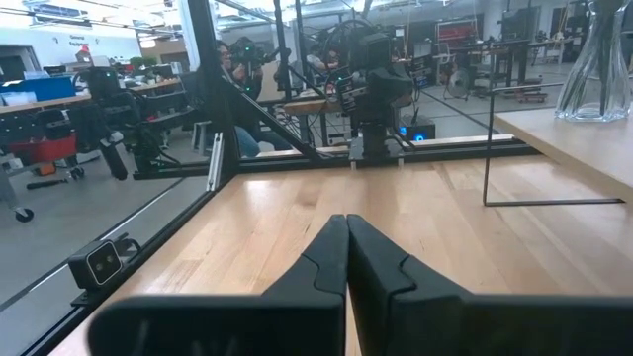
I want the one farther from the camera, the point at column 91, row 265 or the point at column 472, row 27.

The point at column 472, row 27

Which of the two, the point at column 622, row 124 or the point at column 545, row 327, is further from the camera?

The point at column 622, row 124

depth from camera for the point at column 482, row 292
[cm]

Around 33 centimetres

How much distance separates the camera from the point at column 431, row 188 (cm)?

Around 58 centimetres

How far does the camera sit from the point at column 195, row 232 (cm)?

Around 53 centimetres

